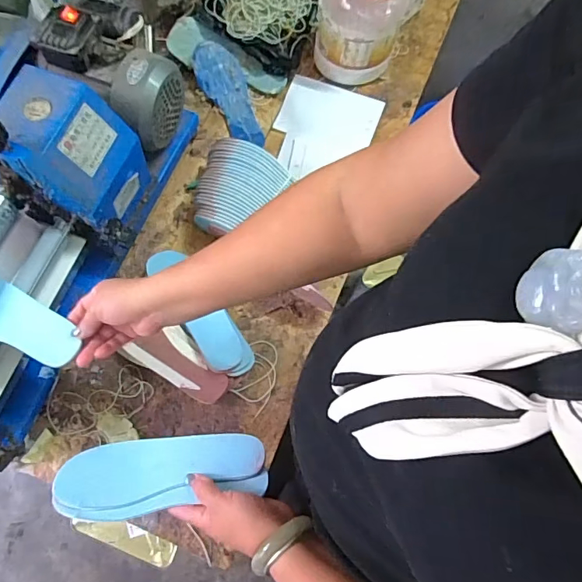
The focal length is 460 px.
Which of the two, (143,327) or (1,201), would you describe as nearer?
(143,327)

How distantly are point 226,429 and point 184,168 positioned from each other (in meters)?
0.471

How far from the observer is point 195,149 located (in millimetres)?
865

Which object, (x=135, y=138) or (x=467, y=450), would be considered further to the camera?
(x=135, y=138)

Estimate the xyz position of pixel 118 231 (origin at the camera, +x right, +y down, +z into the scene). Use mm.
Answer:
(-256, -85, 657)

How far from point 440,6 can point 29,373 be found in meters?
1.043

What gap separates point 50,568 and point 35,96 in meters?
1.183

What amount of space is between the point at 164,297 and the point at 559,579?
1.290 ft

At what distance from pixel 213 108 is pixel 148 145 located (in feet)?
0.620

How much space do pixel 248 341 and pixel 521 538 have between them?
0.584 meters

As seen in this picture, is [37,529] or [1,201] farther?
[37,529]

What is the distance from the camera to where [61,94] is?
611 millimetres

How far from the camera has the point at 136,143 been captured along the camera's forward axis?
687mm

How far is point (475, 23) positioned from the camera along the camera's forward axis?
1.457 meters

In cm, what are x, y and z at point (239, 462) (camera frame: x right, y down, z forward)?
(-5.8, 18.7, 47.9)

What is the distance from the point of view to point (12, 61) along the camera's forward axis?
2.179ft

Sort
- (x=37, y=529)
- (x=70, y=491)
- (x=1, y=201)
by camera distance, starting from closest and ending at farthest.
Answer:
1. (x=70, y=491)
2. (x=1, y=201)
3. (x=37, y=529)

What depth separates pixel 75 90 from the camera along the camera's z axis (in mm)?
613

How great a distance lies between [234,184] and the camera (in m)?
0.744

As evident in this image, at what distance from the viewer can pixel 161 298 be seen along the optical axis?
1.531 ft

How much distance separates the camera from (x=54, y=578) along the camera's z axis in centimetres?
110.8

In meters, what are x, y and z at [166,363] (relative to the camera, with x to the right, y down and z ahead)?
(-0.191, 0.111, 0.666)

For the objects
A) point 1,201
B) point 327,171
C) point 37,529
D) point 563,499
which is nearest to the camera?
point 563,499
